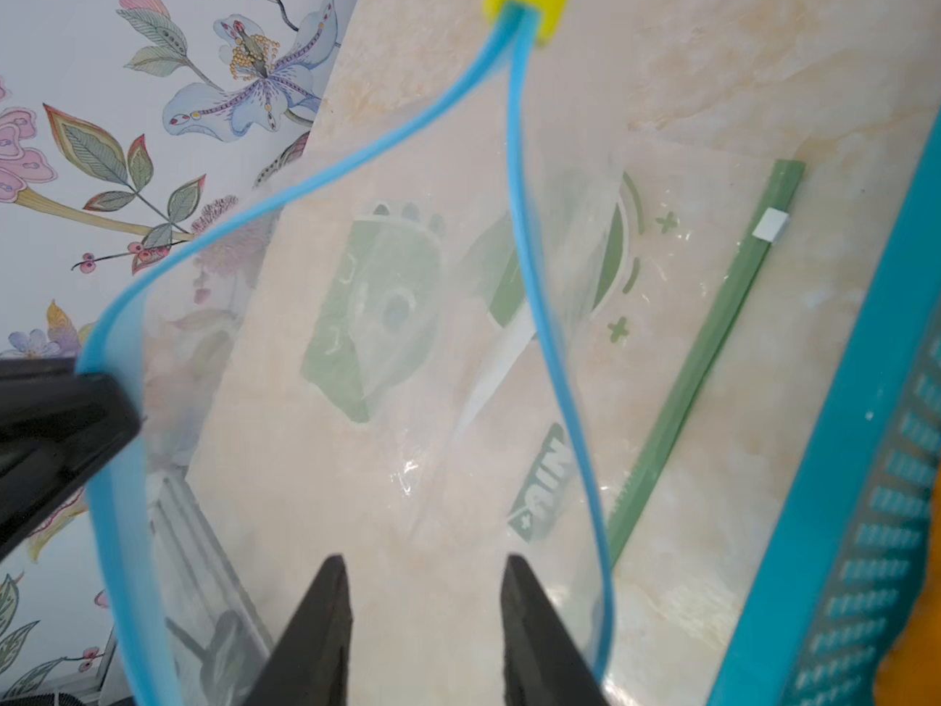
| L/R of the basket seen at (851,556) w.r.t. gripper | right |
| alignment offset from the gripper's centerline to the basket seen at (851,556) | right 0.115 m, down 0.028 m |
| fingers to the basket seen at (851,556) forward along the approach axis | 0.030 m |
